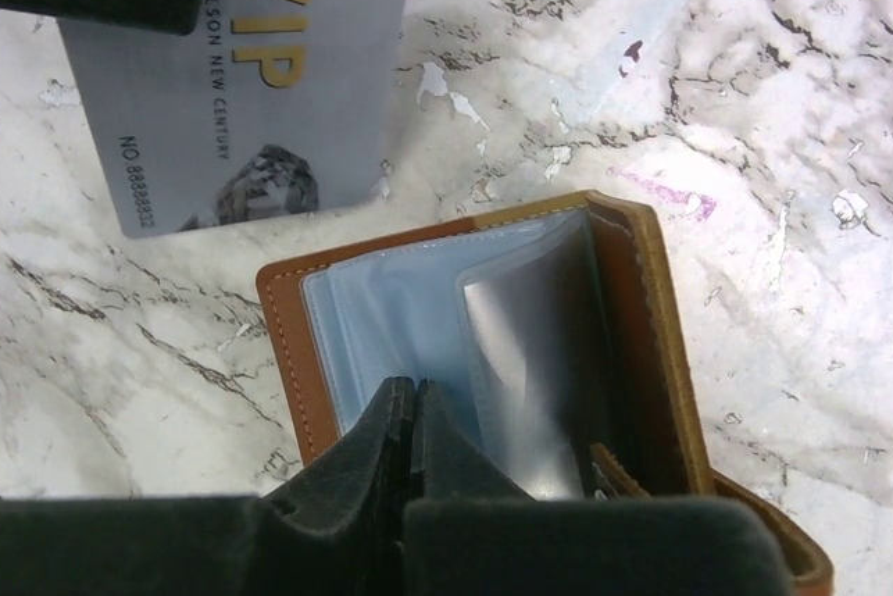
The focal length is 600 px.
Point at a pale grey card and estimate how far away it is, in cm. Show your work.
Location: (228, 149)
Endpoints: (88, 121), (389, 76)
Size in pixels = √((389 − 88)² + (121 − 76)²) = 304 px
Real size ≈ 5.3 cm
Depth = focal length × real size ÷ size in pixels = 600 × 5.3 ÷ 304 = 10.5 cm
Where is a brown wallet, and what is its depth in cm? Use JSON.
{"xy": [653, 336], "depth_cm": 11.3}
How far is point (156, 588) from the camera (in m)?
0.031
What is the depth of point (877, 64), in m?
0.131
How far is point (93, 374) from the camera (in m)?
0.170
